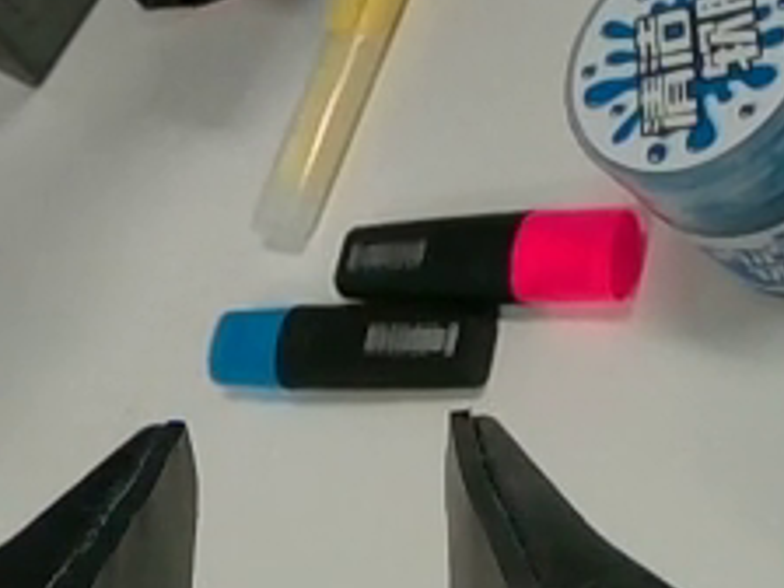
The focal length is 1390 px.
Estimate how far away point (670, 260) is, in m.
0.365
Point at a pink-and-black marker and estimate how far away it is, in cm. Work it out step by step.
Position in the image: (505, 257)
Edge pixels: (491, 215), (491, 306)
Size in the image = 306 - 215 = 91 px
True size ≈ 2.6 cm
Depth = focal length · true size / size in the image = 1390 · 2.6 / 91 = 39.7 cm
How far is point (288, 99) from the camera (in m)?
0.499
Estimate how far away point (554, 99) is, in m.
0.413
